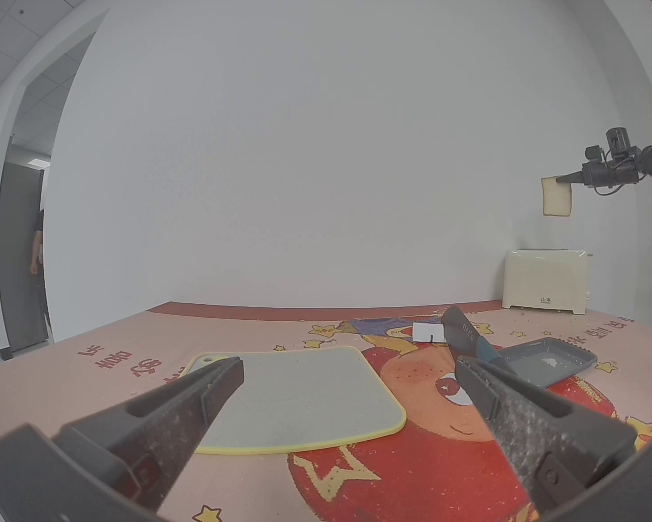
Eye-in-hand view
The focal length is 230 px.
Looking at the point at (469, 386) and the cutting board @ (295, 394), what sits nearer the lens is the point at (469, 386).
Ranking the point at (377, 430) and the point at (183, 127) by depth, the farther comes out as the point at (183, 127).
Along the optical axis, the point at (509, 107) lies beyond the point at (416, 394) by 313 millimetres.
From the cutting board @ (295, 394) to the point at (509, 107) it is 986 millimetres.
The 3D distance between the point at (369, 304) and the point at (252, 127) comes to 604 millimetres.
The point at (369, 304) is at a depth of 626 millimetres.
